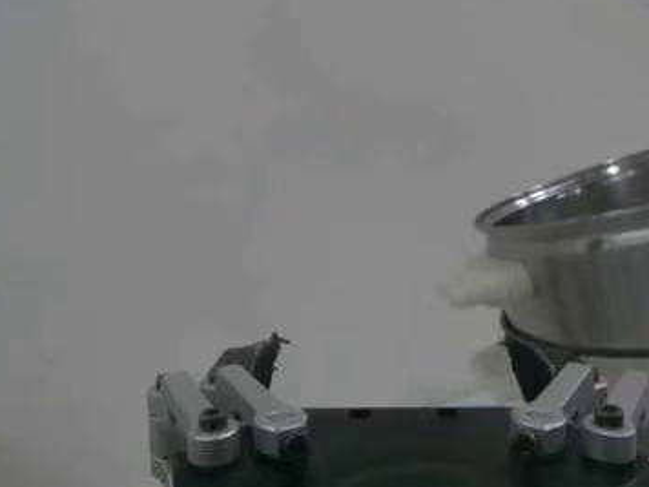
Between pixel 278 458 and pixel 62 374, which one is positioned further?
pixel 62 374

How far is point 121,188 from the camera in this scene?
0.649m

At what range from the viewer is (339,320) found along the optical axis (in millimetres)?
679

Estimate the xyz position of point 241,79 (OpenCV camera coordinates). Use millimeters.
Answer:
(-87, -172, 629)

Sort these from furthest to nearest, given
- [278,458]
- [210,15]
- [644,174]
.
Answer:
1. [210,15]
2. [644,174]
3. [278,458]

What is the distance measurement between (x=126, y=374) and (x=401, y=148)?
394 millimetres

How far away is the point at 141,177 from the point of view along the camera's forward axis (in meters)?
0.647

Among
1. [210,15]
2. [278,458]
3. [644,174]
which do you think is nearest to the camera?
[278,458]

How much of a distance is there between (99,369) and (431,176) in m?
0.424

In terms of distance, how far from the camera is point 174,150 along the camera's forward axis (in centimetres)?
64.2

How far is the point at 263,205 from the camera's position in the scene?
655 mm

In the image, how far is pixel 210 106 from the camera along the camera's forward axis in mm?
634

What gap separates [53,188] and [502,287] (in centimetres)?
50.3

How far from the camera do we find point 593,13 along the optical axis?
2.054 ft

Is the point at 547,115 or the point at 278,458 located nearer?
the point at 278,458

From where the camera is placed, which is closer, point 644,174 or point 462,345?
point 644,174

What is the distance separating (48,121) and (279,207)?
0.255 metres

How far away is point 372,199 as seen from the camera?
25.77 inches

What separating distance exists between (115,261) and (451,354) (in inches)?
15.21

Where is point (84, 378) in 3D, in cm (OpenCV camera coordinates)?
(-26.4, 14.8, 68.8)

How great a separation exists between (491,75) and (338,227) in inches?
9.24

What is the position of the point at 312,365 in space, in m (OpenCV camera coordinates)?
(-0.012, 0.137, 0.688)

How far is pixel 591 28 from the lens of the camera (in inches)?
24.74
